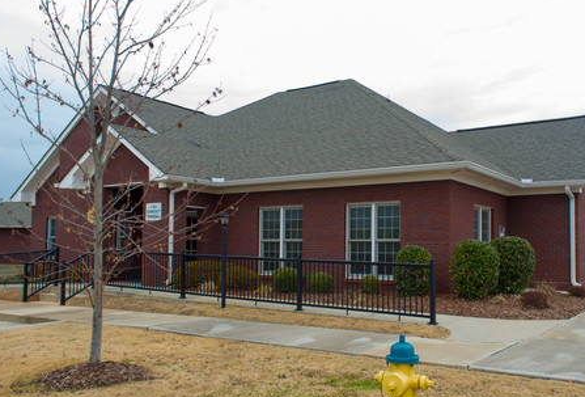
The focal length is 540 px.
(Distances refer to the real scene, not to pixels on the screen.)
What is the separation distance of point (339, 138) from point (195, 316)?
7.84 m

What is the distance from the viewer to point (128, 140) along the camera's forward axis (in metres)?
17.3

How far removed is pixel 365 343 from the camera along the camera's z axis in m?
8.56

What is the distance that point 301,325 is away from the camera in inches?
414

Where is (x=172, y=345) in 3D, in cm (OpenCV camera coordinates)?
(-190, 233, 875)

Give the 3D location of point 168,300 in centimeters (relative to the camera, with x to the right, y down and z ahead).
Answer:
(-309, 255, 1376)

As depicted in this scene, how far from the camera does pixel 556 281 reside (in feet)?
56.9

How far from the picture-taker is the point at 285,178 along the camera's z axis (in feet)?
52.8

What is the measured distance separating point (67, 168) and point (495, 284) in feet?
55.9

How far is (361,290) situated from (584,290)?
21.4ft

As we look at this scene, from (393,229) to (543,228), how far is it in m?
6.28

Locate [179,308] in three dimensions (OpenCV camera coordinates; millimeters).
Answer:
(-2589, 2547, 12734)

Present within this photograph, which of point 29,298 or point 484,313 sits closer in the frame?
point 484,313

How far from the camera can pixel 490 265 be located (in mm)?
12748

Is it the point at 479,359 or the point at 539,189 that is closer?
the point at 479,359

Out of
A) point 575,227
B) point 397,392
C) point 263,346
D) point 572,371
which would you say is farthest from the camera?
point 575,227

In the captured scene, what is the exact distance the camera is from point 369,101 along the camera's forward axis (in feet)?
62.2

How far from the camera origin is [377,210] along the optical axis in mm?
15287

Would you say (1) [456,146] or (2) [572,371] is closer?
(2) [572,371]

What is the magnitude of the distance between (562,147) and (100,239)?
1728 cm

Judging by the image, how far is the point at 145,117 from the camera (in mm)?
19751

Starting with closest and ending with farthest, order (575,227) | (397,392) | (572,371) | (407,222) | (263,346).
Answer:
1. (397,392)
2. (572,371)
3. (263,346)
4. (407,222)
5. (575,227)

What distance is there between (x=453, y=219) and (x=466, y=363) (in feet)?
24.2
